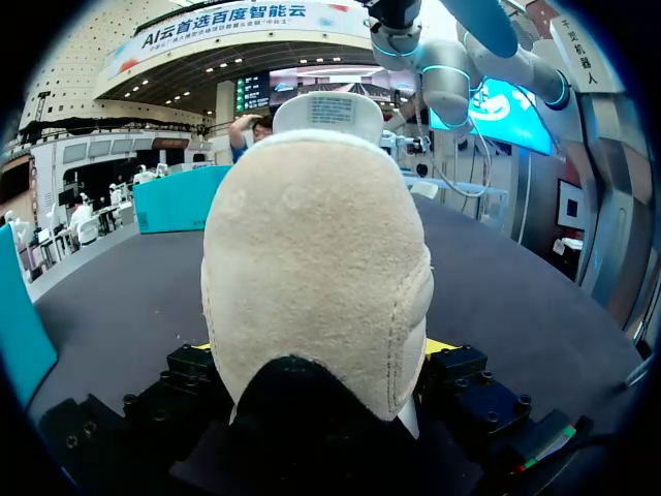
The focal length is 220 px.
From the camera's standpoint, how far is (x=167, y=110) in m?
4.791

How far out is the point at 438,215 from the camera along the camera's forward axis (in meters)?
0.530

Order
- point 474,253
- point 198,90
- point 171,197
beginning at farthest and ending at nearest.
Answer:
point 198,90 > point 171,197 > point 474,253

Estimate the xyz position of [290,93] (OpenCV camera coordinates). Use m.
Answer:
(-1.134, -4.840, 5.262)

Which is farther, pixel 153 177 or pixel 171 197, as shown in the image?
pixel 153 177

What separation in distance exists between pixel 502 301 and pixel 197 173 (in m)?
0.553

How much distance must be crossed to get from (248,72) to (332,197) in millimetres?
7983

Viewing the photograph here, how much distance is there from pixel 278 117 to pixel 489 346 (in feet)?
0.730

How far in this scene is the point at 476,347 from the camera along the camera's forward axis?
12.4cm

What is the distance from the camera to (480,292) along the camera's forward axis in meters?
0.189

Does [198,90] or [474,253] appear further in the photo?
[198,90]

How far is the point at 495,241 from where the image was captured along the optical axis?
1.107 ft

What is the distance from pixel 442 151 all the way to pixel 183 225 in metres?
4.788

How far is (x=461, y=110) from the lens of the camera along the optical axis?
301 millimetres

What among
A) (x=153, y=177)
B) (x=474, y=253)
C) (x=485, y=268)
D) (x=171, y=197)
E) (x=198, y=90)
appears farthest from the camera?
(x=198, y=90)

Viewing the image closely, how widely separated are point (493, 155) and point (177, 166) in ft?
24.576

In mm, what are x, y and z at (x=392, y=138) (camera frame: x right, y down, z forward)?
(872, -1541, 2568)

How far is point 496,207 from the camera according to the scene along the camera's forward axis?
2085mm

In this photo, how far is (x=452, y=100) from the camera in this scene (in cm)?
28.1

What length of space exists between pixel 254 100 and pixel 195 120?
254.8 centimetres

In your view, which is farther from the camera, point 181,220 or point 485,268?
point 181,220

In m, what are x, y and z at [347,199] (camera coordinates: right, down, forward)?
(0.005, -0.013, 0.052)

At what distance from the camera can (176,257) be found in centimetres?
29.3
